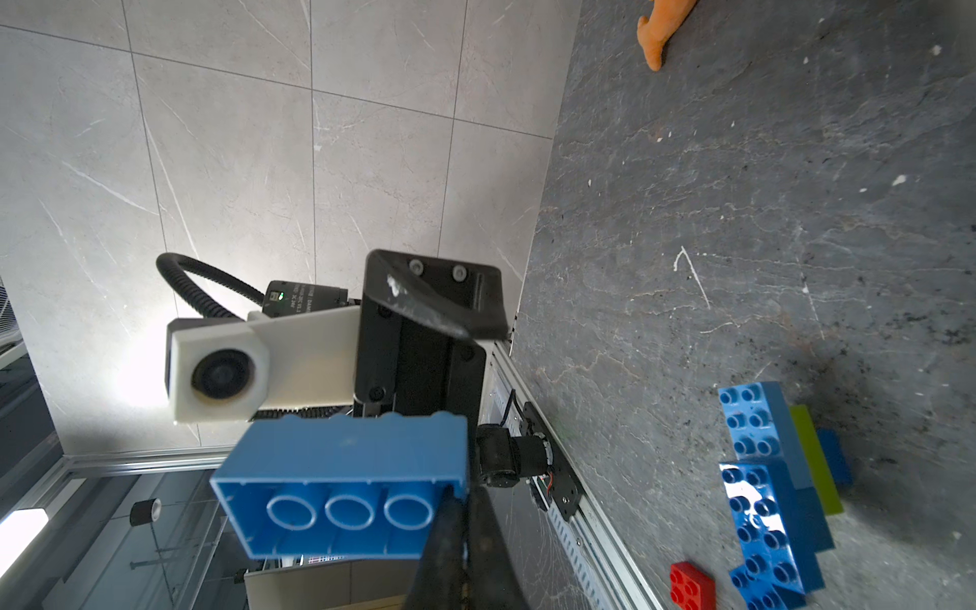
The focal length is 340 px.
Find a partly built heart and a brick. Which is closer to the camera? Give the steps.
Partly built heart: pixel (776, 501), depth ≈ 20.7 cm
Brick: pixel (343, 476), depth ≈ 9.6 cm
Comparison: 9.6 < 20.7
Answer: brick
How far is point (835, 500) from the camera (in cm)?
21.9
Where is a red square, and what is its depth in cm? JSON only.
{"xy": [692, 583], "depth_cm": 32.0}
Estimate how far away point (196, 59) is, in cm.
58.3
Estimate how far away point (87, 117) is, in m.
0.59
